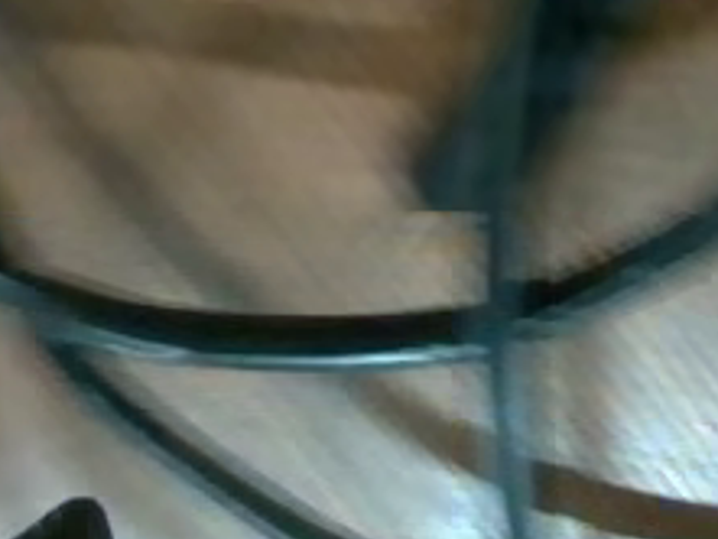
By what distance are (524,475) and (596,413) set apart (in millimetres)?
13

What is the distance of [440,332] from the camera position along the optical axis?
13.1 cm

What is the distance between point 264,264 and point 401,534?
42 mm

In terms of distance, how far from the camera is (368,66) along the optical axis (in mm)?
121

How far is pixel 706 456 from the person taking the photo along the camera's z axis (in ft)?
0.425

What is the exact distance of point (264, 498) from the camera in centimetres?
15.2

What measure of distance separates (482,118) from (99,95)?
49mm

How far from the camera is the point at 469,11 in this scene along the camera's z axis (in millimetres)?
115

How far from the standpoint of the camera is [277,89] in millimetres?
126

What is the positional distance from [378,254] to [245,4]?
0.112 ft

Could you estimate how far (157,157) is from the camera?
13.4cm

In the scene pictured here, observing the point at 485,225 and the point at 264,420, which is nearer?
the point at 485,225

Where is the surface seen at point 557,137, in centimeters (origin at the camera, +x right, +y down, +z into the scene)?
(2.3, -1.5, 11.8)

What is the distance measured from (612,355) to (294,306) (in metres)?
0.041

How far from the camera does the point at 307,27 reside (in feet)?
0.398

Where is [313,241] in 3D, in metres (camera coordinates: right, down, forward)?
(-0.005, -0.004, 0.133)

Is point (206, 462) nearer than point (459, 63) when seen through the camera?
No

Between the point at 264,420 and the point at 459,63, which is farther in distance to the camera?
the point at 264,420

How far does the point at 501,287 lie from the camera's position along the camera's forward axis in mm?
126

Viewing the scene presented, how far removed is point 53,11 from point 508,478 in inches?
3.22

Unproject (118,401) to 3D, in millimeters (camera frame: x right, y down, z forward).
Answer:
(-33, 18, 152)
